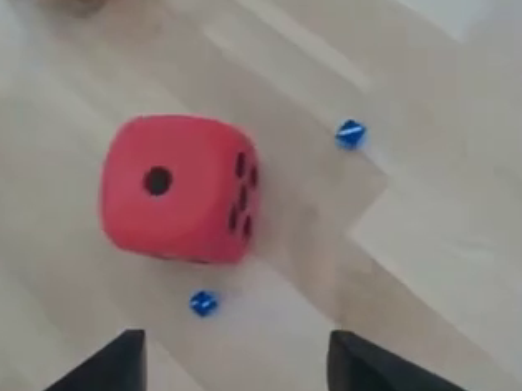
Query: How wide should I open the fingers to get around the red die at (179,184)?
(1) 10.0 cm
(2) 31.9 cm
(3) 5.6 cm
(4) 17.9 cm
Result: 1
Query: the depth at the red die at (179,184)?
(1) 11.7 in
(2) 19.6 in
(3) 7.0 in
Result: 1
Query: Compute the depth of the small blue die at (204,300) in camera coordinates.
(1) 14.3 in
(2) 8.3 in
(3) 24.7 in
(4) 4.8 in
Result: 1
